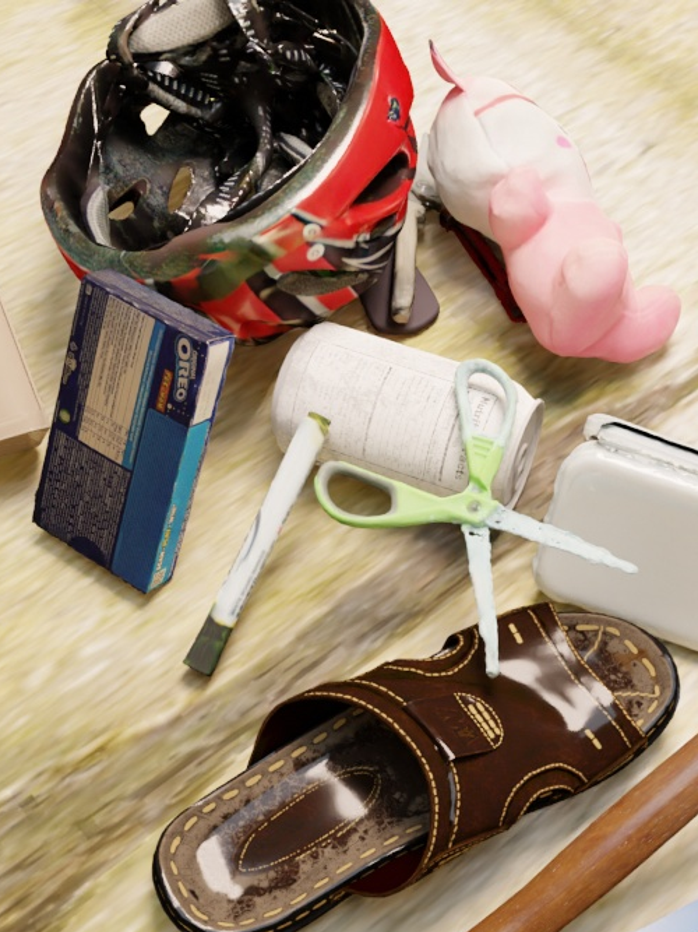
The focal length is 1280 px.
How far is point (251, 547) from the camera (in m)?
0.653
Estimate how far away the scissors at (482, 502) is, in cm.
62.9
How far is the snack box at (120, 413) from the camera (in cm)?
65.8
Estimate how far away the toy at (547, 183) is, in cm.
77.9
